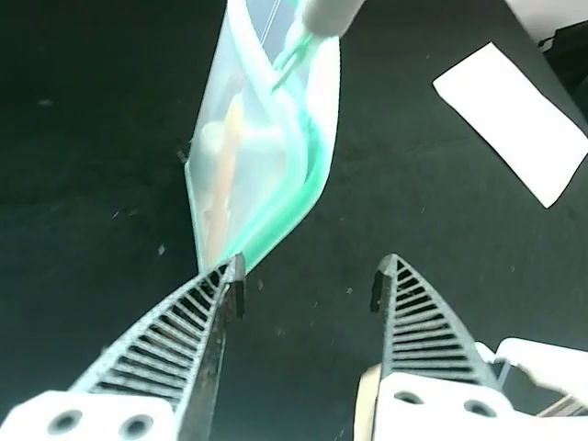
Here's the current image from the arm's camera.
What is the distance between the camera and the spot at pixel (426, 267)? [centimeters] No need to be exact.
roughly 36 cm
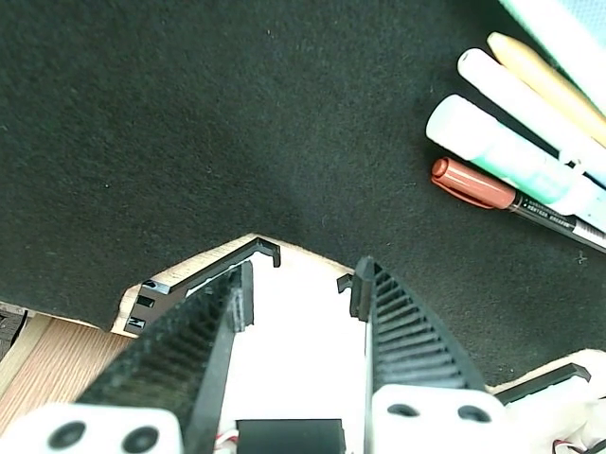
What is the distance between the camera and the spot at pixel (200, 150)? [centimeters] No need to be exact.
roughly 20 cm
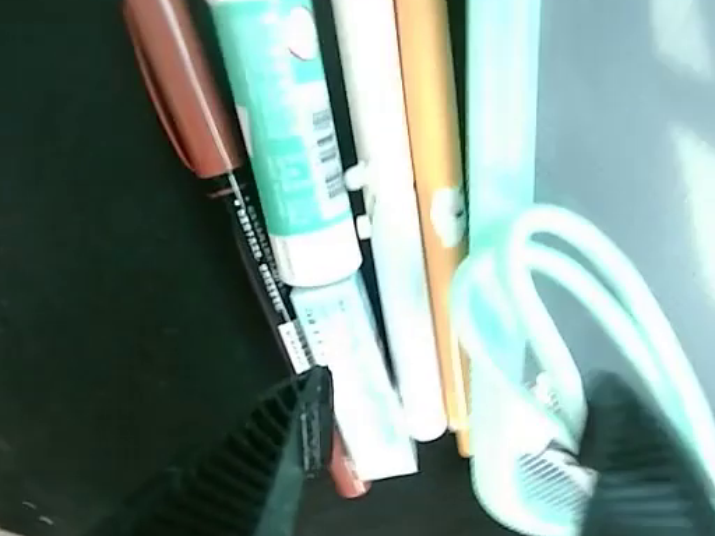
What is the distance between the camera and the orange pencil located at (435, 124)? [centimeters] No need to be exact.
roughly 14 cm
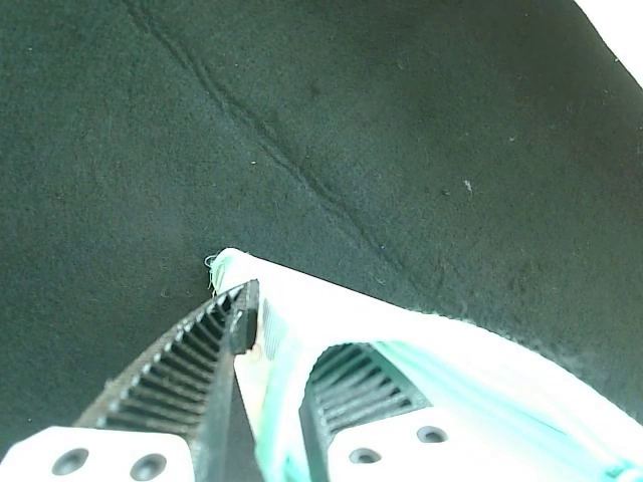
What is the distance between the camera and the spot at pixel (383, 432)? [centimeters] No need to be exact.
roughly 7 cm
